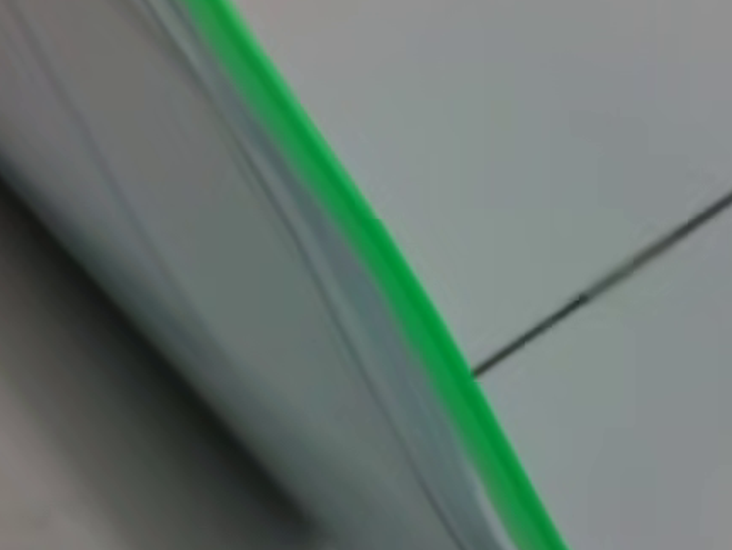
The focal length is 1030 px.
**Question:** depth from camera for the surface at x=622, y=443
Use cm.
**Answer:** The depth is 43.6 cm.

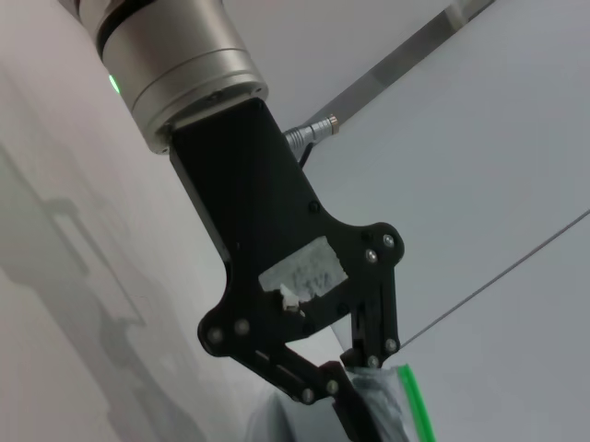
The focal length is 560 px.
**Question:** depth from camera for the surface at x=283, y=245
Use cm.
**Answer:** The depth is 17.6 cm.

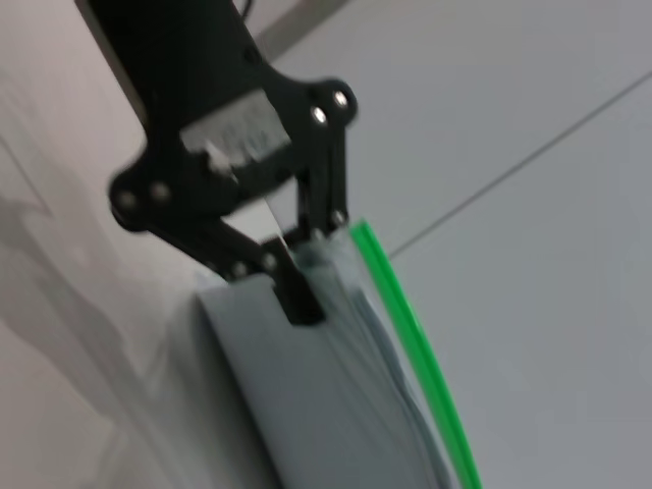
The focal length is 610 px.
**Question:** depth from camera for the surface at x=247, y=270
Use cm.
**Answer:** The depth is 17.2 cm.

